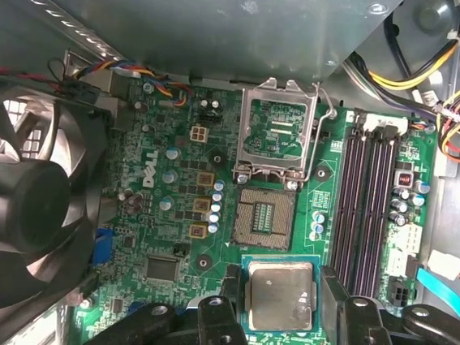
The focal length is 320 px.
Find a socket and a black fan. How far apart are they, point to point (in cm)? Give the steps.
Socket: at (264, 216), depth ≈ 22.7 cm
Black fan: at (37, 200), depth ≈ 12.5 cm
Offset in the image plane ≈ 9.5 cm
Depth offset = 22.7 − 12.5 = 10.2 cm
Straight-line distance = √(offset in the image plane² + depth offset²) = √(9.5² + 10.2²) = 13.9 cm
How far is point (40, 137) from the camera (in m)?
0.156
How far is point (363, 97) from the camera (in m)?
0.239
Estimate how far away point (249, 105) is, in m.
0.208
